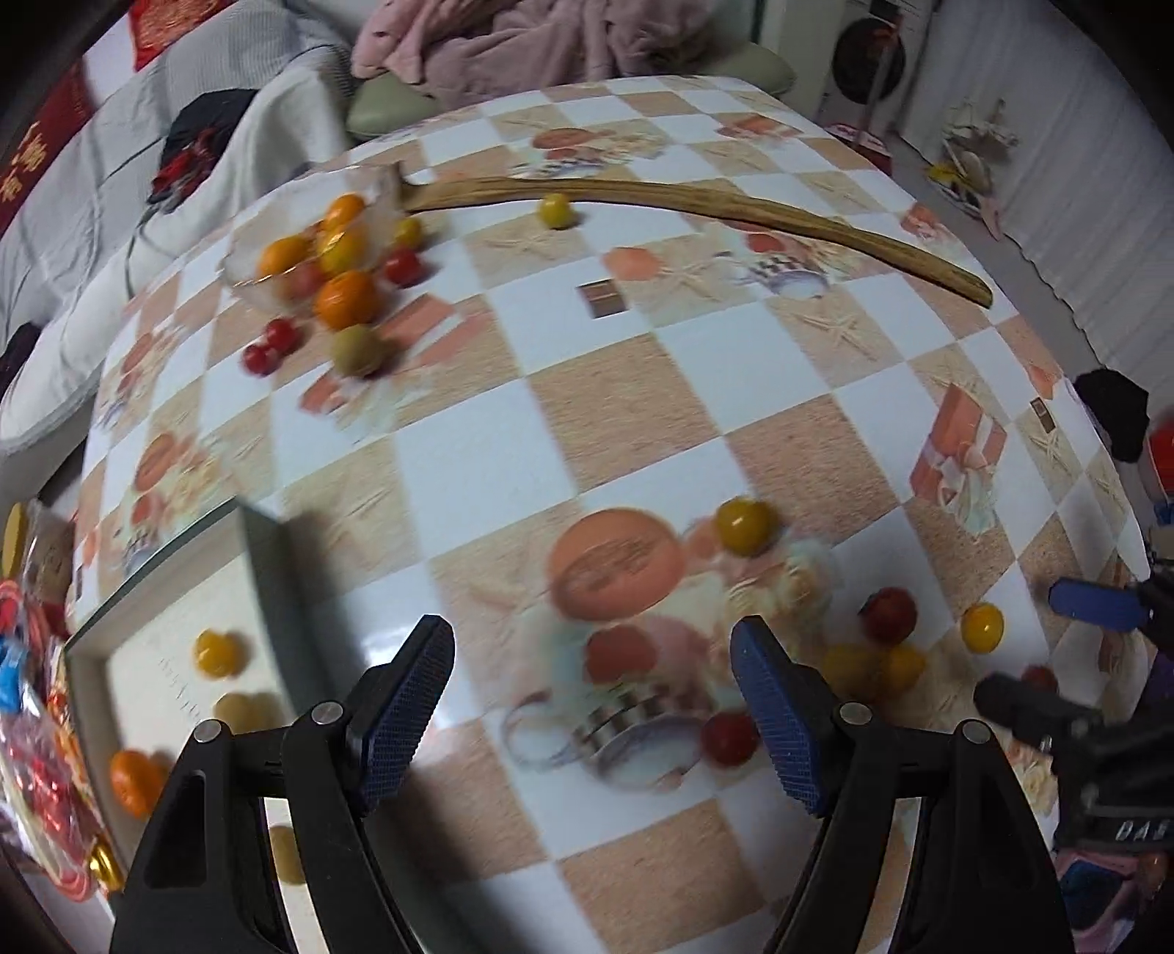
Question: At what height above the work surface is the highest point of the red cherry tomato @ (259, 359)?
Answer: Its top is 0.6 inches up.

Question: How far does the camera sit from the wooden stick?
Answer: Roughly 9.1 inches from the viewpoint.

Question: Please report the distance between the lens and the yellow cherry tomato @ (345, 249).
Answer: The yellow cherry tomato @ (345, 249) sits about 7.7 inches away.

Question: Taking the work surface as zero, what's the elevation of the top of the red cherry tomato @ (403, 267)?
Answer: It reaches 0.7 inches.

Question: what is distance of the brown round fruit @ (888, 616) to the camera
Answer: That's 5.5 inches.

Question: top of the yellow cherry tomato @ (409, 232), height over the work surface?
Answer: Its top is 0.7 inches up.

